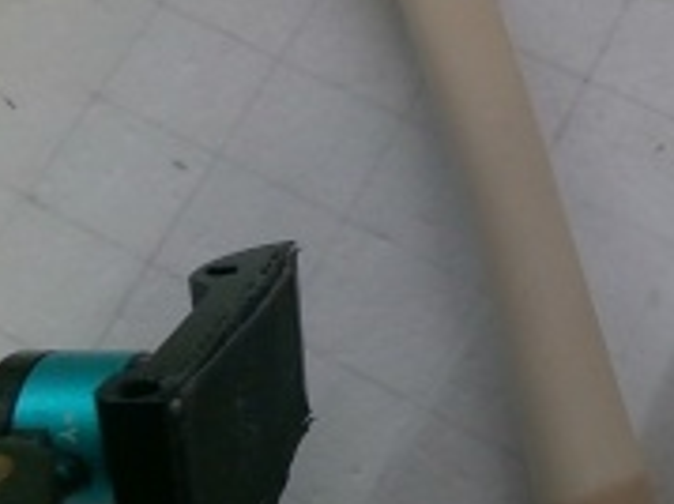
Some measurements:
nearest pick (pixel (272, 453), the ladle @ (532, 276))	pixel (272, 453)
pixel (419, 28) range from camera (inches)	5.4
pixel (167, 268) depth value (inches)	5.2
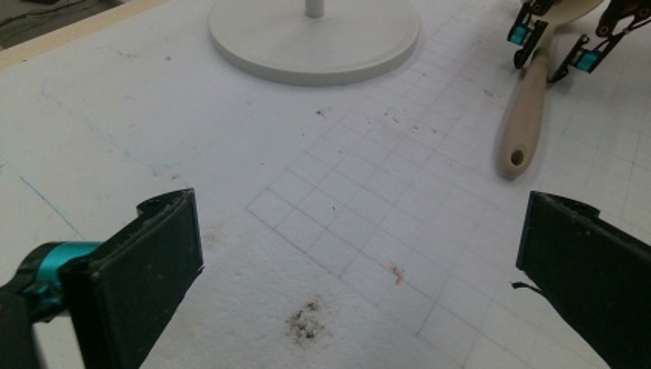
nearest pick (pixel (613, 291), pixel (495, 186))	pixel (613, 291)
the handle @ (524, 116) range from camera (inches)	9.6
pixel (72, 176) depth value (inches)	8.5
